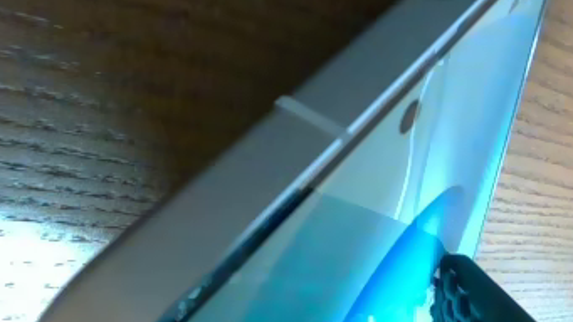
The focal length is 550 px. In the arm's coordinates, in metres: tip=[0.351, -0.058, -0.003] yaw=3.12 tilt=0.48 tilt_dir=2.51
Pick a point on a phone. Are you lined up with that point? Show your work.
Phone: at (257, 292)
Spot straight below the gripper: (321, 285)
Error right in the picture ≈ -0.014 m
Error up in the picture ≈ 0.030 m
Picture right, in the arm's axes = (cos(yaw), sin(yaw)) = (cos(3.12), sin(3.12)) = (-1.000, 0.022)
Picture up, in the arm's axes = (-sin(yaw), cos(yaw)) = (-0.022, -1.000)
Move = error right × picture right + error up × picture up = -0.014 × (-1.000, 0.022) + 0.030 × (-0.022, -1.000) = (0.013, -0.030) m
New position = tip + move = (0.351, -0.058) + (0.013, -0.030) = (0.364, -0.088) m
Length of the move = √(0.013² + (-0.030)²) = 0.033 m
Lined up (within 0.02 m)? 0.033 ≥ 0.02, so no
